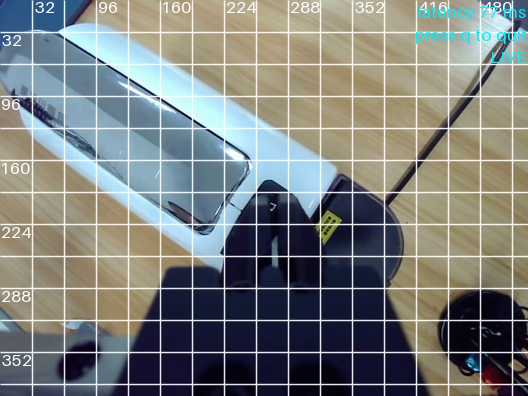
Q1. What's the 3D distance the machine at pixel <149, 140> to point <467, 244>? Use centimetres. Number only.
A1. 38.1

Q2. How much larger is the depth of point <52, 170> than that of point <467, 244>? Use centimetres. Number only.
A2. 7.6

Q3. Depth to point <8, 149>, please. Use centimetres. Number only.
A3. 40.3

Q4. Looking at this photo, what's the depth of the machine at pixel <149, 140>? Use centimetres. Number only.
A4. 13.1

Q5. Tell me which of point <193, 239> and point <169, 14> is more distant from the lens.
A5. point <169, 14>

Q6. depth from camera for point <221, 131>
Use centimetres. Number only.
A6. 13.2

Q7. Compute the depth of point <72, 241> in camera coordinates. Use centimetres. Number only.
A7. 39.2

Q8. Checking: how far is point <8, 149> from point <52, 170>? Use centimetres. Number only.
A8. 10.2

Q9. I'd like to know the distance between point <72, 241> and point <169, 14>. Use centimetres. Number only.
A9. 38.0

